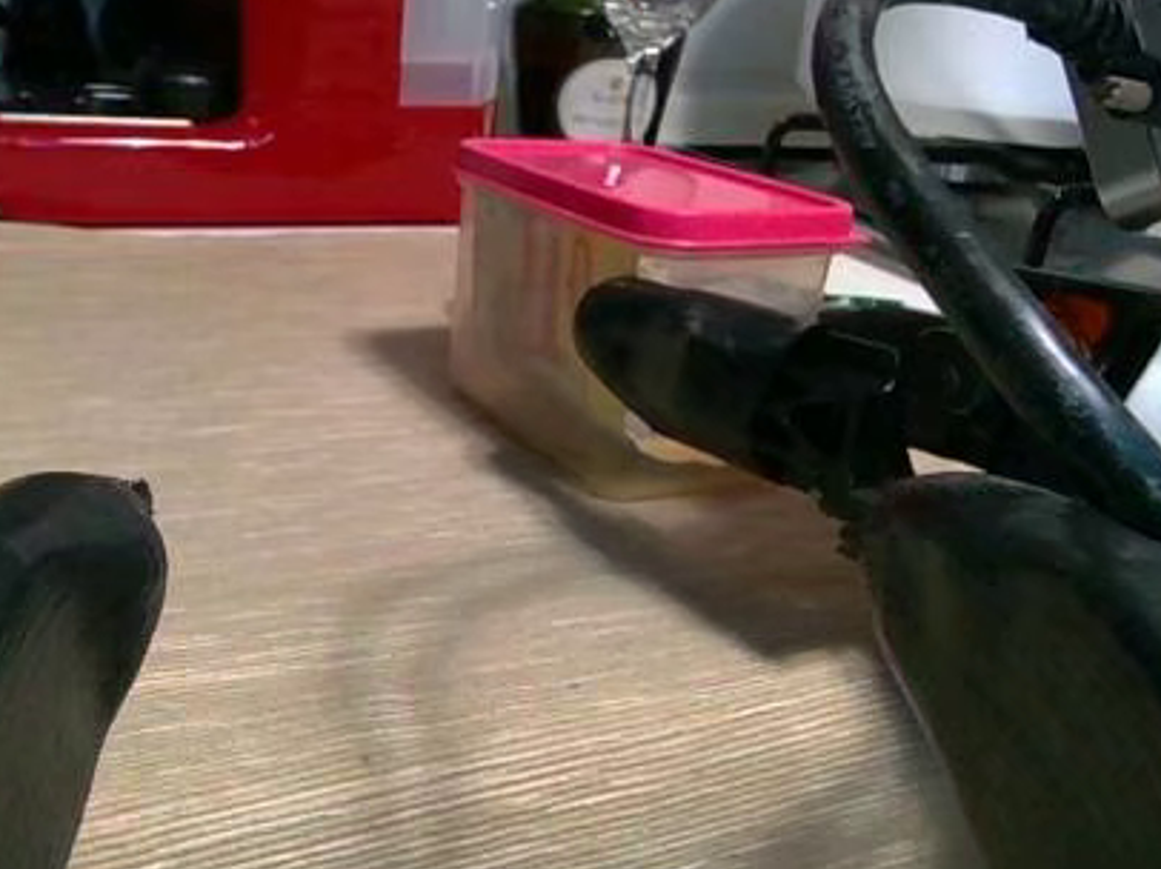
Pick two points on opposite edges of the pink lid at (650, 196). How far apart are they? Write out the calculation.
True span ≈ 9.7 cm
Opposite edges: (458, 158), (853, 237)
Span in pixels = √((853 − 458)² + (237 − 158)²) = 403 px
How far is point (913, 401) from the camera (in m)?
0.176
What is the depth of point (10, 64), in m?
0.583
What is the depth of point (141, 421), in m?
0.279
